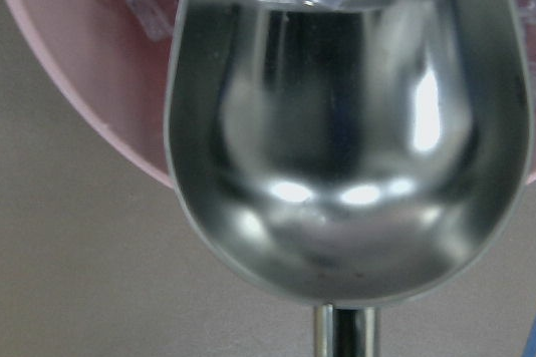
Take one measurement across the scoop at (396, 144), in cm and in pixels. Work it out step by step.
Physical size ≈ 10.8 cm
Opposite edges: (167, 144), (529, 144)
Size in the image = 529 - 167 = 362 px
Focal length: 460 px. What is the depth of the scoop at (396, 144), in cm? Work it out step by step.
Distance from the camera = focal length * physical size / size in the image = 460 * 10.8 / 362 = 13.7 cm
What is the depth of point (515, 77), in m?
0.15
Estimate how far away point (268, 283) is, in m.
0.12
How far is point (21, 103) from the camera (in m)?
0.22
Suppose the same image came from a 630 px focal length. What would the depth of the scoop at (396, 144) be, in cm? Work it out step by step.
Distance from the camera = focal length * physical size / size in the image = 630 * 10.8 / 362 = 18.8 cm
